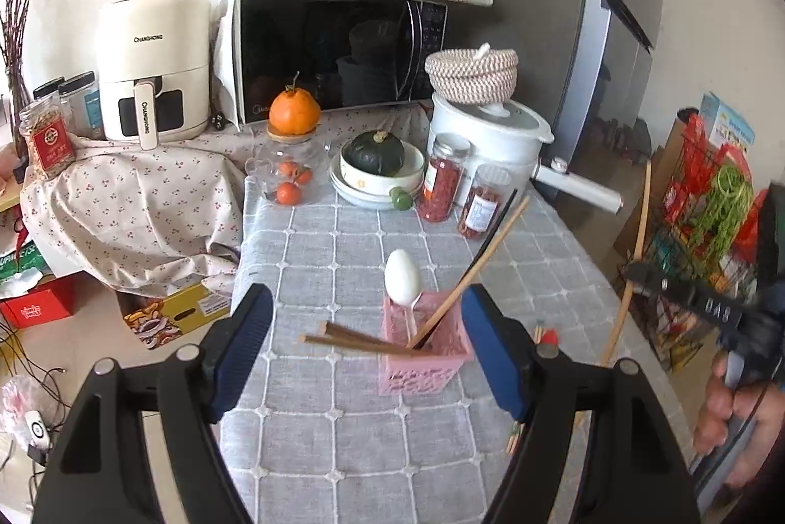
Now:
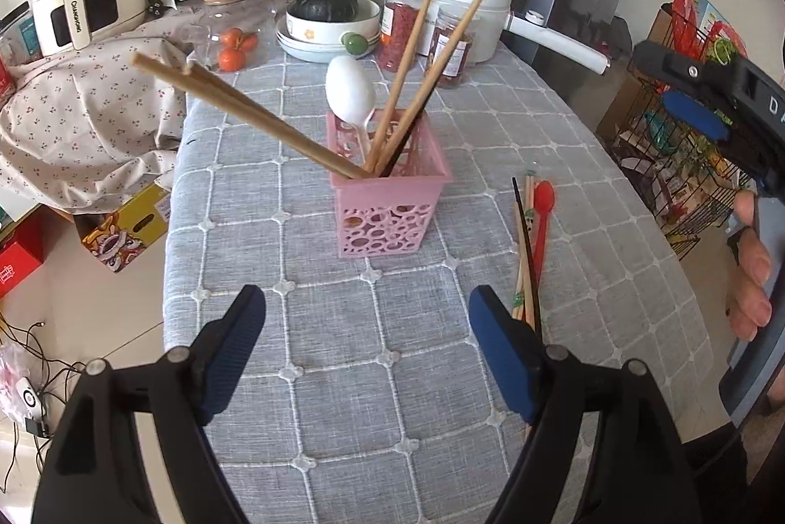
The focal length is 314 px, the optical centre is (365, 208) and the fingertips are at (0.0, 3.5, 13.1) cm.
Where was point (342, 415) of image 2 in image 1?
[371, 507]
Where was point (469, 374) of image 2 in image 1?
[470, 483]
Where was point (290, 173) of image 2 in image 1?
[342, 321]
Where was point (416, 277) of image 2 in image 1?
[437, 412]
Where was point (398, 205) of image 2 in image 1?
[431, 369]
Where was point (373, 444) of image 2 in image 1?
out of view
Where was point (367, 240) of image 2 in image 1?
[403, 386]
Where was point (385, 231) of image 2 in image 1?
[418, 382]
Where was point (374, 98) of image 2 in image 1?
[421, 285]
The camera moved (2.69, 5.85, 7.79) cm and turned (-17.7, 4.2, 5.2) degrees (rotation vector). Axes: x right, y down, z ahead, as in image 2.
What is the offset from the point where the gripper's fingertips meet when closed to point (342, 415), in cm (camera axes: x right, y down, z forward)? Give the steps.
Same point in image 1: (371, 507)
Lens distortion: too large to triangulate
Depth ≈ 18.3 cm
Right of the camera ≈ -1.6 cm
Down from the camera ≈ 14.4 cm
Offset = (right, down, depth) - fingertips = (-1.6, 14.4, 18.3) - (0.0, 3.5, 13.1) = (-1.6, 10.9, 5.2) cm
Between the fingers? no
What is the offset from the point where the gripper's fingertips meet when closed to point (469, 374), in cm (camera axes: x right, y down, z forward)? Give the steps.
Same point in image 1: (470, 483)
Lens distortion: too large to triangulate
Depth ≈ 20.5 cm
Right of the camera ≈ 7.9 cm
Down from the camera ≈ 12.6 cm
Offset = (right, down, depth) - fingertips = (7.9, 12.6, 20.5) - (0.0, 3.5, 13.1) = (7.9, 9.1, 7.4) cm
Between the fingers? no
